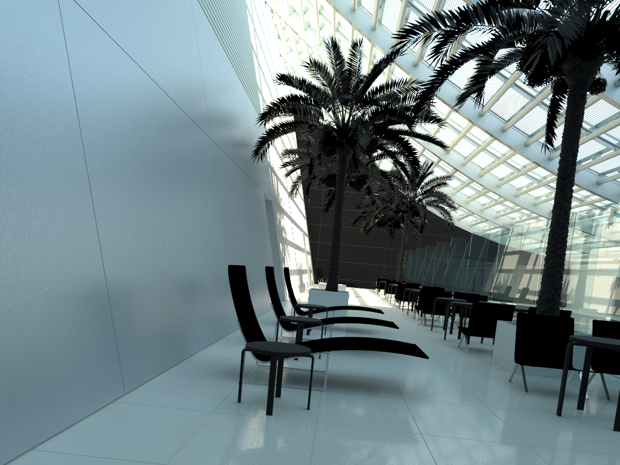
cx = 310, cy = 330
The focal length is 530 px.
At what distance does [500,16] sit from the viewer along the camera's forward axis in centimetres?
731

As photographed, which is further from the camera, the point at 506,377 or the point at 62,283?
the point at 506,377

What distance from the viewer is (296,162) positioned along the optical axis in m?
18.2

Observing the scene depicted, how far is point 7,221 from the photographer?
10.2ft

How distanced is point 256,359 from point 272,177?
45.8 ft

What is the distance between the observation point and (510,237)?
41.4 ft

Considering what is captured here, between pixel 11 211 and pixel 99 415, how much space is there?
151 cm

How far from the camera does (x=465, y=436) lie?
4140 mm

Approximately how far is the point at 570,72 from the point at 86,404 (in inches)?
297

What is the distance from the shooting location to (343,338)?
5936mm

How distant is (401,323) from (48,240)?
1054cm

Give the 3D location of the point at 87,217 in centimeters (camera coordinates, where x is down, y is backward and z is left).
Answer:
(-89, -414, 174)

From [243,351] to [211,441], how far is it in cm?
112

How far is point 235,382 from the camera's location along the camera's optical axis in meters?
5.23

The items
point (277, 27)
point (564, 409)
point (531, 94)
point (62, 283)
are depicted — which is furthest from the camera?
point (277, 27)

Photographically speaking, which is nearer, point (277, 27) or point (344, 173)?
point (344, 173)

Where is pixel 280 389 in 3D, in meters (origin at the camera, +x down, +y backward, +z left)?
(0.53, -4.81, 0.27)

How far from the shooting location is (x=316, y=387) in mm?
5351

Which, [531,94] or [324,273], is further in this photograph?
[324,273]

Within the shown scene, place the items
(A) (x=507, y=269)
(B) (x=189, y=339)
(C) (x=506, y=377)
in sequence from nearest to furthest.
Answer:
(B) (x=189, y=339)
(C) (x=506, y=377)
(A) (x=507, y=269)

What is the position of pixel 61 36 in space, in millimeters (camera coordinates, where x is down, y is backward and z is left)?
(-2272, -4069, 1916)

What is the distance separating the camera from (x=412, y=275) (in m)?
29.6

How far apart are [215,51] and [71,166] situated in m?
7.75
